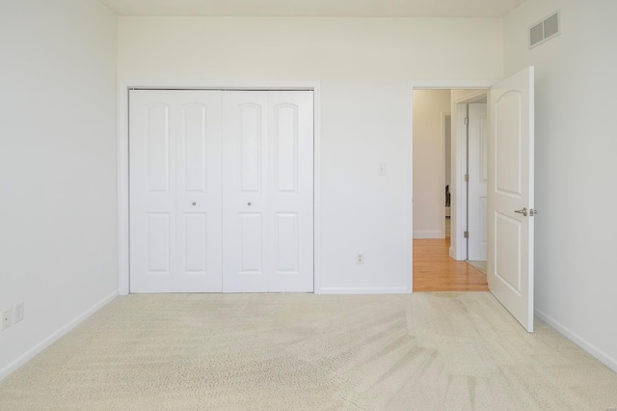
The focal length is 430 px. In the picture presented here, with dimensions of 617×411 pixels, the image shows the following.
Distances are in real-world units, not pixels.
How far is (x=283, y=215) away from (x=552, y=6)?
8.99 feet

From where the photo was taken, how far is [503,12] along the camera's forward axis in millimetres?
3795

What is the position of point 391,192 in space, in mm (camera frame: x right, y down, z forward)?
(783, -122, 4004)

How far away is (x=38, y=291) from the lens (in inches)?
109

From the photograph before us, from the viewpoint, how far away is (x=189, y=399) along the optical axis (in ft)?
7.12

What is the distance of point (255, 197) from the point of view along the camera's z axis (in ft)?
13.3

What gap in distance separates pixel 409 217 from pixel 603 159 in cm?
167

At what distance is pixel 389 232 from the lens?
13.2 ft

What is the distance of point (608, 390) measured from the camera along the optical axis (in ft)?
7.39

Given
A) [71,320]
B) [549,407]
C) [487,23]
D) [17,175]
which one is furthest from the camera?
[487,23]

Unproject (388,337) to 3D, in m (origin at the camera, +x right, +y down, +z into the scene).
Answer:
(0.56, 0.92, 2.98)

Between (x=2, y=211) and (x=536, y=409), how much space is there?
3.02 m

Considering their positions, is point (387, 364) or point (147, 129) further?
point (147, 129)

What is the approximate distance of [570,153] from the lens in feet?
9.79

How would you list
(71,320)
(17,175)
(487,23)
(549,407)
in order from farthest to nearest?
(487,23)
(71,320)
(17,175)
(549,407)

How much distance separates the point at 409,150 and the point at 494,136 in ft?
2.41

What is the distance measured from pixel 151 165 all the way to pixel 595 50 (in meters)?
3.60

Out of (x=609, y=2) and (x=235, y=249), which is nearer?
(x=609, y=2)

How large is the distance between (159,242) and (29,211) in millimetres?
1473

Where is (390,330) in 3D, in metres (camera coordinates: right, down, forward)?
(0.60, 0.91, 3.12)

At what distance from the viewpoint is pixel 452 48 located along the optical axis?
3.96 metres

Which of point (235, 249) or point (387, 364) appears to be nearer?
point (387, 364)

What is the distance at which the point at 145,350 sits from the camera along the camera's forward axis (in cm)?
277
